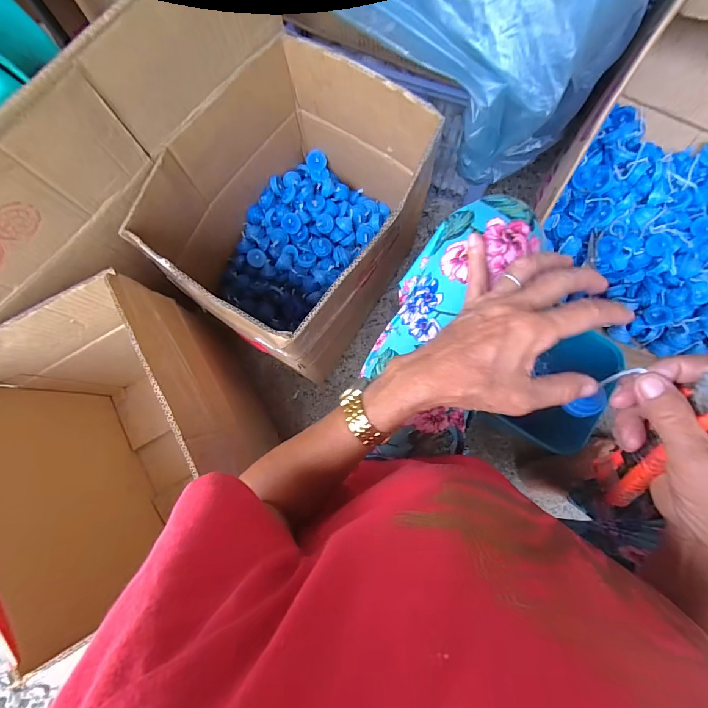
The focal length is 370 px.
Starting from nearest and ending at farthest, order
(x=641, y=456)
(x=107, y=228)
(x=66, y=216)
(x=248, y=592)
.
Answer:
(x=248, y=592) → (x=641, y=456) → (x=66, y=216) → (x=107, y=228)

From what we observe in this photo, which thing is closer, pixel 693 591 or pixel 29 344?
pixel 693 591

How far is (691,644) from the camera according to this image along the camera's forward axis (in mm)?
174

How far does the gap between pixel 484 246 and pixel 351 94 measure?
0.378 meters

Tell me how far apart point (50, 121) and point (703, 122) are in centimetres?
96.5

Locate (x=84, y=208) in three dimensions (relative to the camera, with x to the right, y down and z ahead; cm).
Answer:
(-31.8, -17.2, 43.2)

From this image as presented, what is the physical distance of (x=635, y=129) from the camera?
0.649 meters

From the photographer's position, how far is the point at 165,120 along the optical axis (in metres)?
0.445

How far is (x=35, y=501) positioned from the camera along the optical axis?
503 millimetres

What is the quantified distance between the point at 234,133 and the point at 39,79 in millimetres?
249

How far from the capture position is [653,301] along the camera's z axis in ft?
1.964

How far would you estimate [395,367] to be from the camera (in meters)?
0.262

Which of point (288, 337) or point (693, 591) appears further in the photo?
point (288, 337)

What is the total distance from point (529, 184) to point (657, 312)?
0.407 m

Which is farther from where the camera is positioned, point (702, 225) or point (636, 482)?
point (702, 225)

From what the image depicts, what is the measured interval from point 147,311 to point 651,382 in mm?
510

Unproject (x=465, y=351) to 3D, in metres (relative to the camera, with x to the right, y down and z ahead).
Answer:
(0.073, -0.001, 0.241)

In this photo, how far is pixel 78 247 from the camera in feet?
1.518

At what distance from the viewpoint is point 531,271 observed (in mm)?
268

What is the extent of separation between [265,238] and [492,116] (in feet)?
1.424

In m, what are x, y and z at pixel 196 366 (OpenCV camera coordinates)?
(-0.218, 0.017, 0.506)

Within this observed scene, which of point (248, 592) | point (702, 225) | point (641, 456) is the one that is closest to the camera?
point (248, 592)

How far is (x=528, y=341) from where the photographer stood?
9.04 inches
